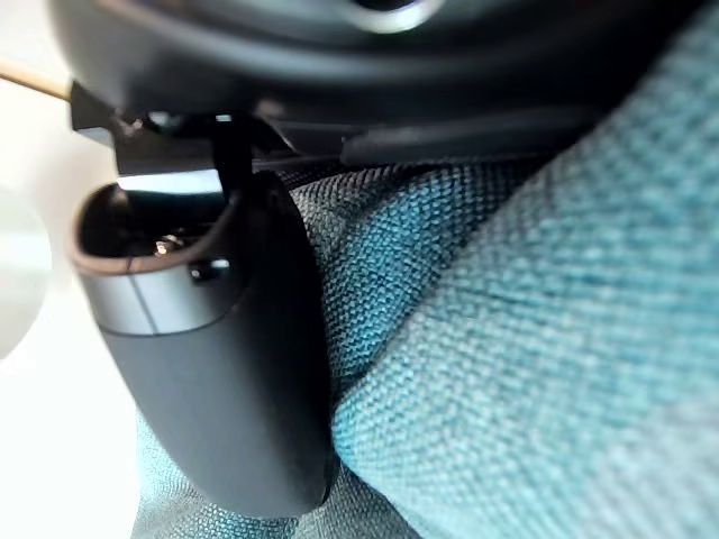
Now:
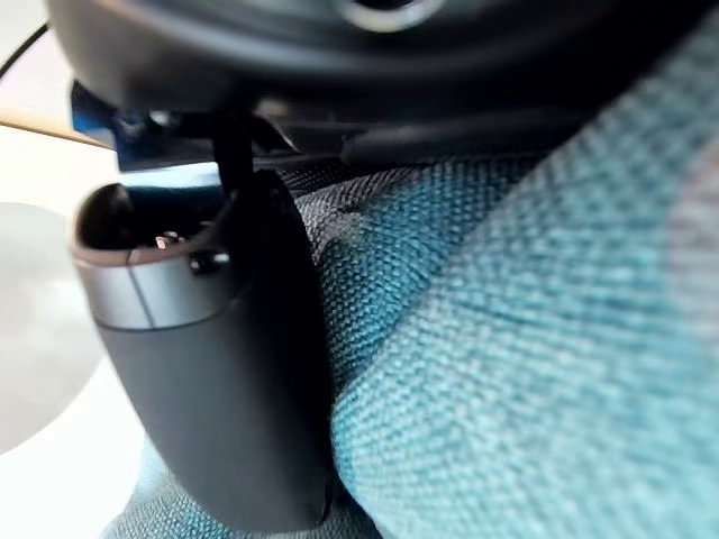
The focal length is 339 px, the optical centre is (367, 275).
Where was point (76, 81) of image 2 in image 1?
on the gripper
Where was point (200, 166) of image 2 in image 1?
moved
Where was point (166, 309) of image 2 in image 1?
moved
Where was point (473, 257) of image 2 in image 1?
moved
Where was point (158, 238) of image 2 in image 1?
on the gripper
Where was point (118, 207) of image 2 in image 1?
on the gripper
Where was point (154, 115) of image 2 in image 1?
on the gripper
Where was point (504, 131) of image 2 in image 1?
on the gripper
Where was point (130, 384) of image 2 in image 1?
on the gripper
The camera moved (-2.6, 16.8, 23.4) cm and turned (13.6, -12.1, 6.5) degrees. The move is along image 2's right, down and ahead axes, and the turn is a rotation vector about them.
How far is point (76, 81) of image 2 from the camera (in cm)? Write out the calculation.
In image 1: it moves with the camera, so can't triangulate
Estimated depth ≈ 5.2 cm
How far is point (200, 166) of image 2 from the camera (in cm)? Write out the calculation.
In image 1: it moved, so can't triangulate
Estimated depth ≈ 5.7 cm
